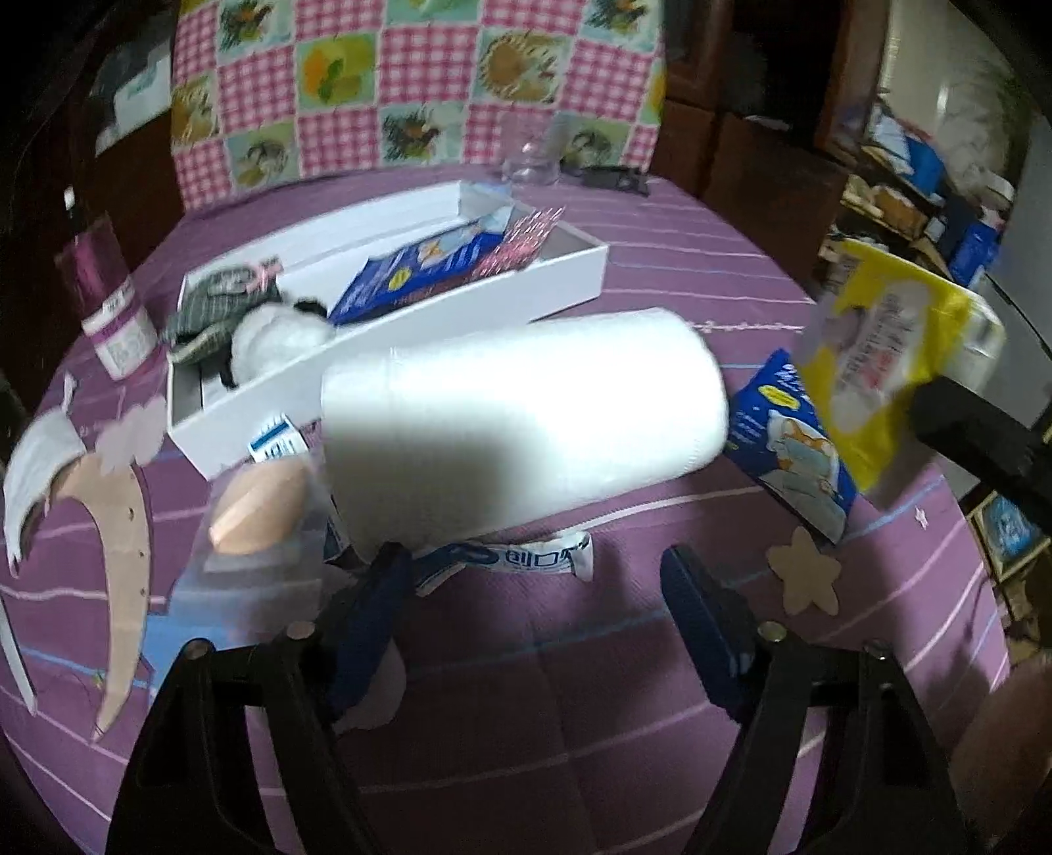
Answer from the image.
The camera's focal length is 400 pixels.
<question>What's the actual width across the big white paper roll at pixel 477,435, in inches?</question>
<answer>2.6 inches.</answer>
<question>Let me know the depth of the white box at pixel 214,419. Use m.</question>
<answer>0.136 meters.</answer>
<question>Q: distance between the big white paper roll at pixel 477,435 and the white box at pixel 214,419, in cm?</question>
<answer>12.7 centimeters.</answer>
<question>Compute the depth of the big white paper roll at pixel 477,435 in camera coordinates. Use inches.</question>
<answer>4.6 inches.</answer>
